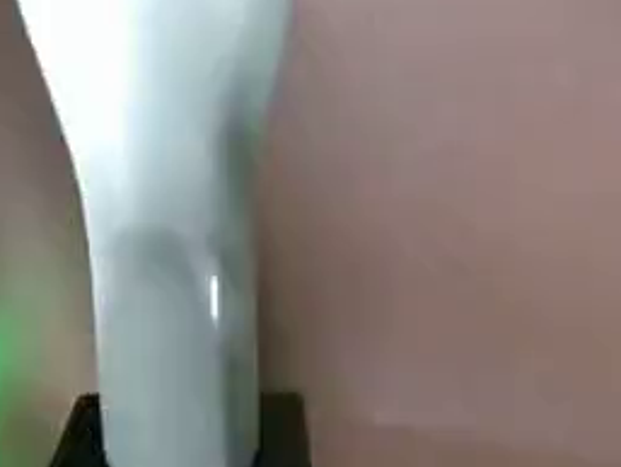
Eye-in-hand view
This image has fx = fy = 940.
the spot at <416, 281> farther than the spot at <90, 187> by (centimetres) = 29.2
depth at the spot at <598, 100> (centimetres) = 32.6
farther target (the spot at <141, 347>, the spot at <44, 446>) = spot at <44, 446>
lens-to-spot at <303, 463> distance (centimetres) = 13.1
